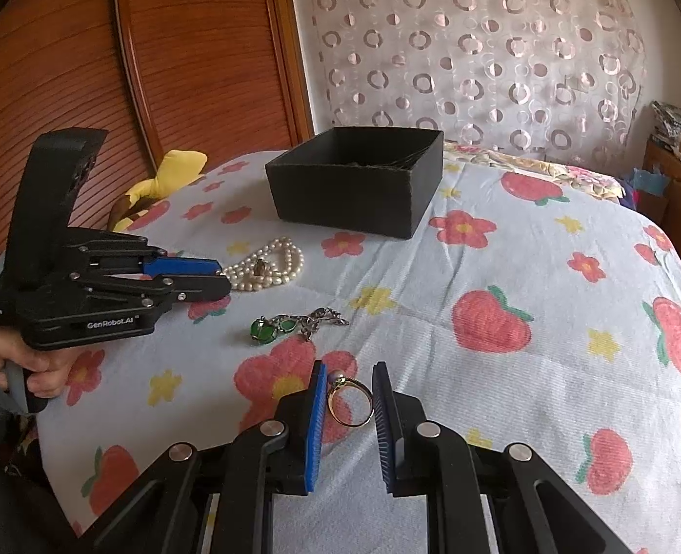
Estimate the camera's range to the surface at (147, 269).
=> Estimated at 180 millimeters.
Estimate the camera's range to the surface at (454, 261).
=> Estimated at 198 millimeters.
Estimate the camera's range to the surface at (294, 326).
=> Estimated at 173 millimeters.
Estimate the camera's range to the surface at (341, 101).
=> Estimated at 2006 millimeters.
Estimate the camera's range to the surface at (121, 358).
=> Estimated at 171 millimeters.
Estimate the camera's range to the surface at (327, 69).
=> Estimated at 1870 millimeters.
